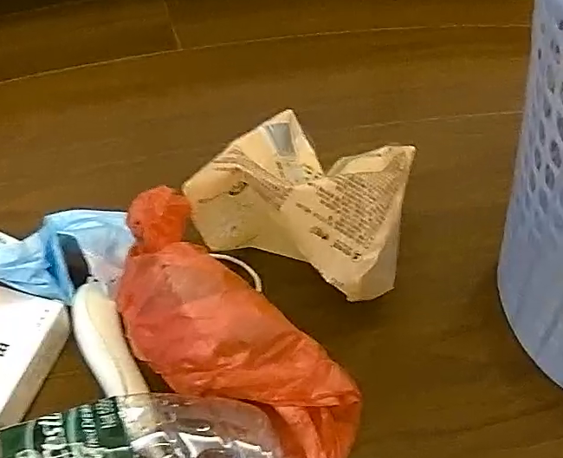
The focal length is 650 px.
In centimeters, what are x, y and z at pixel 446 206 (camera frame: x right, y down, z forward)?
(11.8, -1.9, 45.6)

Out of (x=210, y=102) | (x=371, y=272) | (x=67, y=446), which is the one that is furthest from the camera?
(x=210, y=102)

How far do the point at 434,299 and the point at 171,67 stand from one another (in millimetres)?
316

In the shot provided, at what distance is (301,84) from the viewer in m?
0.552

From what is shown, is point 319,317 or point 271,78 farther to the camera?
point 271,78

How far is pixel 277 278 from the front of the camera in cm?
40.0

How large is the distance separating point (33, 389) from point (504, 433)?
0.262m

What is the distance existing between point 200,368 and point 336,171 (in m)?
0.136

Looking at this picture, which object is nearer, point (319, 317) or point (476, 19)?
point (319, 317)

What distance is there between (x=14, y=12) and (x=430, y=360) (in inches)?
22.22

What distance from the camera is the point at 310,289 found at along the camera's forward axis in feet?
1.304

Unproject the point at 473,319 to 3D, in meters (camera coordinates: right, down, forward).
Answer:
(0.119, 0.052, 0.388)

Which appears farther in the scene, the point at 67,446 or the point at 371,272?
the point at 371,272

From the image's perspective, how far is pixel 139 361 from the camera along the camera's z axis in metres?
0.336

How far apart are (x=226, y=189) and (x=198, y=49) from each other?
0.935ft

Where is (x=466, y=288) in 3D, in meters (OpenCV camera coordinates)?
(0.119, 0.034, 0.405)

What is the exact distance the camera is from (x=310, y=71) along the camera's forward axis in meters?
0.566

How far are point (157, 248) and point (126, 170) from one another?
181 millimetres

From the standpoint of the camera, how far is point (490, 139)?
51.2 cm

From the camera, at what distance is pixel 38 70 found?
0.569 meters

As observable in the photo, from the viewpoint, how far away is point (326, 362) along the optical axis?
30.8cm

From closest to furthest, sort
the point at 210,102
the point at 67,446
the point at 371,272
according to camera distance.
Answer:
the point at 67,446, the point at 371,272, the point at 210,102

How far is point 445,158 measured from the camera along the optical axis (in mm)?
491
